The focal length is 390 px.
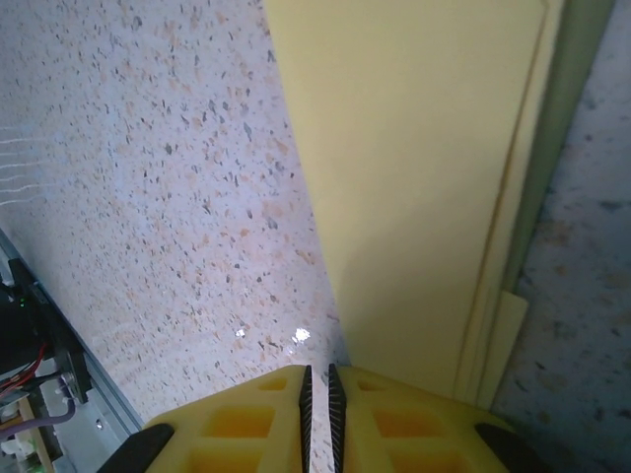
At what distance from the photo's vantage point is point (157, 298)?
0.165 meters

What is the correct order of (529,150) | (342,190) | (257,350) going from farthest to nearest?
(257,350) > (342,190) > (529,150)

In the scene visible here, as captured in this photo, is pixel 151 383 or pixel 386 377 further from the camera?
pixel 151 383

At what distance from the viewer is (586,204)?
1.93 inches

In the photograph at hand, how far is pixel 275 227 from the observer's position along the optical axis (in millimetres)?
95

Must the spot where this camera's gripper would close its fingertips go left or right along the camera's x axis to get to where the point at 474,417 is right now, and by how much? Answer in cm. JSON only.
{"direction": "right", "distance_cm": 2.5}

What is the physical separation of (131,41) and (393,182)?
0.101 metres

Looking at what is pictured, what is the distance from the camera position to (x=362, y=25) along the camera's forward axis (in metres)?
0.063

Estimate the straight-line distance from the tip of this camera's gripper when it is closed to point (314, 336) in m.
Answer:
0.011

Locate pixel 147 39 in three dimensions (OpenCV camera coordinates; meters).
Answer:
(-0.049, -0.058, 0.111)

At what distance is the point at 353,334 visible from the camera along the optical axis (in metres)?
0.084

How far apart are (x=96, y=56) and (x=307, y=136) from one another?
10.9 cm

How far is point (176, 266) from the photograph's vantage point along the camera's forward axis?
0.141m

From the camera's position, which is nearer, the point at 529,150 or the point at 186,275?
the point at 529,150

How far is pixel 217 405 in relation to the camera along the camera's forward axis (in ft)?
0.226

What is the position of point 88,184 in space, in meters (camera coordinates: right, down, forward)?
(-0.111, -0.027, 0.187)

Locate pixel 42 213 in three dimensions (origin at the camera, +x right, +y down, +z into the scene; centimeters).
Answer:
(-20.1, -2.0, 28.0)

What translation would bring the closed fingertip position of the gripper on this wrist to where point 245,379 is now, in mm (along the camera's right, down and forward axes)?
(-26, 12, 37)

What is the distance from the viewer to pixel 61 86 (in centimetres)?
17.3

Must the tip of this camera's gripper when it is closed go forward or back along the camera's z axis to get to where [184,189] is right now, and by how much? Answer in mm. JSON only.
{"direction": "forward", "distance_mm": 28}

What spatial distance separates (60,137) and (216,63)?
0.492 feet

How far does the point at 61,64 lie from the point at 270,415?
17.8 cm

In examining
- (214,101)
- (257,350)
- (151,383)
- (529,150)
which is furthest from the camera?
(151,383)

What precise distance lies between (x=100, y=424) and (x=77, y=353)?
0.070 metres

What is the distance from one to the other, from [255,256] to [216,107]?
0.130 feet

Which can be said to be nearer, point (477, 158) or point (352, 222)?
point (477, 158)

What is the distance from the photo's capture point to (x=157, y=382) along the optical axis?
0.201 m
